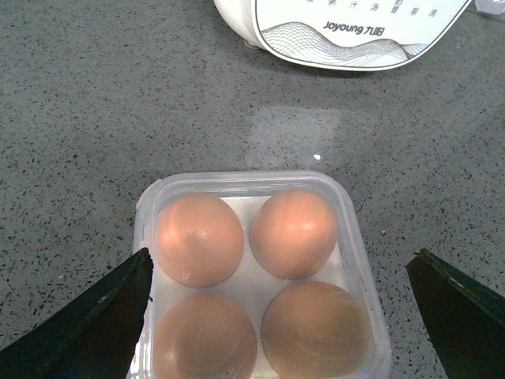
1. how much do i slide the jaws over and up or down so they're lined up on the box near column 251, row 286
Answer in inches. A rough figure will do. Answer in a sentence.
To face the box near column 251, row 286 head-on, the hand should translate 0 in left and 2 in down.
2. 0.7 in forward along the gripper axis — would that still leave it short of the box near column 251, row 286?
Yes
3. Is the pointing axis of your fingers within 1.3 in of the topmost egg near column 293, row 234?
Yes
